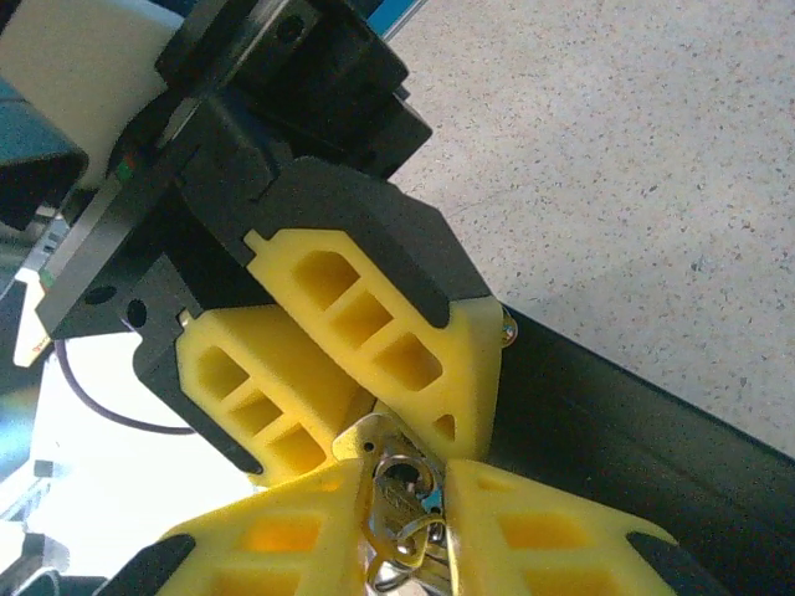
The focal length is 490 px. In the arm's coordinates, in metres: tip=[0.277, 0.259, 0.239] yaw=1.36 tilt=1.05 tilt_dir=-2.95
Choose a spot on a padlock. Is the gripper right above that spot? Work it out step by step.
Padlock: pixel (360, 437)
Going straight down, the gripper lands at: (406, 483)
Offset right in the picture ≈ -0.008 m
Offset up in the picture ≈ 0.010 m
Picture right, in the arm's axes = (cos(yaw), sin(yaw)) = (cos(1.36), sin(1.36)) = (0.209, 0.978)
Picture up, in the arm's axes = (-sin(yaw), cos(yaw)) = (-0.978, 0.209)
Move = offset right × picture right + offset up × picture up = -0.008 × (0.209, 0.978) + 0.010 × (-0.978, 0.209) = (-0.011, -0.006) m
New position = tip + move = (0.277, 0.259) + (-0.011, -0.006) = (0.266, 0.253) m
Distance to move = √((-0.011)² + (-0.006)²) = 0.013 m
Lined up (within 0.02 m)? 0.013 < 0.02, so yes
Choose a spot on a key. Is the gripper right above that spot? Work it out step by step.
Key: pixel (416, 499)
Going straight down, the gripper lands at: (406, 483)
Offset right in the picture ≈ 0.000 m
Offset up in the picture ≈ -0.002 m
Picture right, in the arm's axes = (cos(yaw), sin(yaw)) = (cos(1.36), sin(1.36)) = (0.209, 0.978)
Picture up, in the arm's axes = (-sin(yaw), cos(yaw)) = (-0.978, 0.209)
Move = offset right × picture right + offset up × picture up = 0.000 × (0.209, 0.978) + (-0.002) × (-0.978, 0.209) = (0.002, 0.000) m
New position = tip + move = (0.277, 0.259) + (0.002, 0.000) = (0.279, 0.259) m
Distance to move = √(0.002² + 0.000²) = 0.002 m
Lined up (within 0.02 m)? 0.002 < 0.02, so yes
